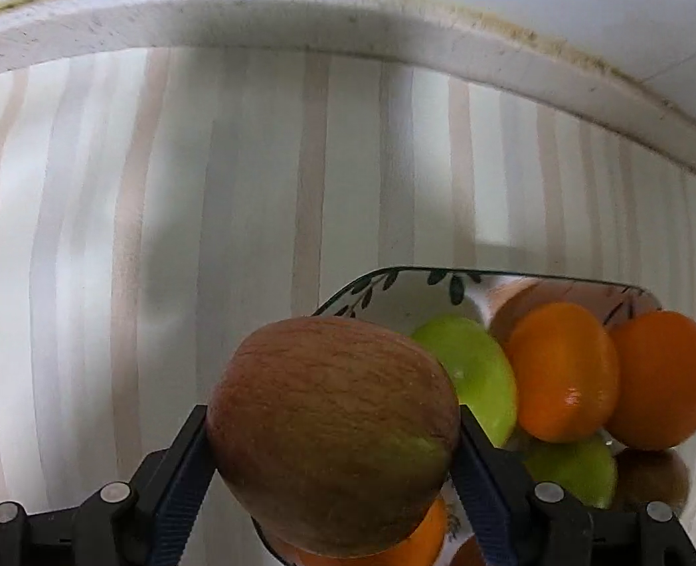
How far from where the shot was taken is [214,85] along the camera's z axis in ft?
0.562

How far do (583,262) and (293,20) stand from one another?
0.673 ft

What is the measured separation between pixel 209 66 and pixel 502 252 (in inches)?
6.89

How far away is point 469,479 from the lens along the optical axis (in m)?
0.085

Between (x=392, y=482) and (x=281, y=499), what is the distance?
0.025 m

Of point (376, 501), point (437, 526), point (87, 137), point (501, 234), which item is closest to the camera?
point (376, 501)

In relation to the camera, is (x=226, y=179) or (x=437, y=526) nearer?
(x=437, y=526)

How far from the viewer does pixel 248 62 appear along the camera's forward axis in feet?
0.575

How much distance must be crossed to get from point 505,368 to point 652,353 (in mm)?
87

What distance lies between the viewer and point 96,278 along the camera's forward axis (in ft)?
0.514

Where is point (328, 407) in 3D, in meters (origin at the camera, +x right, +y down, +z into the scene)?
(-0.004, 0.026, 0.083)

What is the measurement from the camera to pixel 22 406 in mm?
144

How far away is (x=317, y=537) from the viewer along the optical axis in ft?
0.272

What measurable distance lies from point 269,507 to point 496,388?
0.304ft

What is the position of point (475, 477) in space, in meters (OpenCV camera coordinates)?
(0.030, 0.044, 0.082)

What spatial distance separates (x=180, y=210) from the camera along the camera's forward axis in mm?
167

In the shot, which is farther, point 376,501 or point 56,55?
point 56,55

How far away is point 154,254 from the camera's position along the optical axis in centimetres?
16.3

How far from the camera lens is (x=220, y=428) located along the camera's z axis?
91 millimetres

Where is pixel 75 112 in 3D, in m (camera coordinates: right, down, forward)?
(-0.132, -0.086, 0.155)

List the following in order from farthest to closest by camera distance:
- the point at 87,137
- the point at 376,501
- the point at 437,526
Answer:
the point at 87,137, the point at 437,526, the point at 376,501

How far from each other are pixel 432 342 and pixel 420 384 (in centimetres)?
5.9

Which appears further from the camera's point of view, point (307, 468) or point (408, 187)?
point (408, 187)
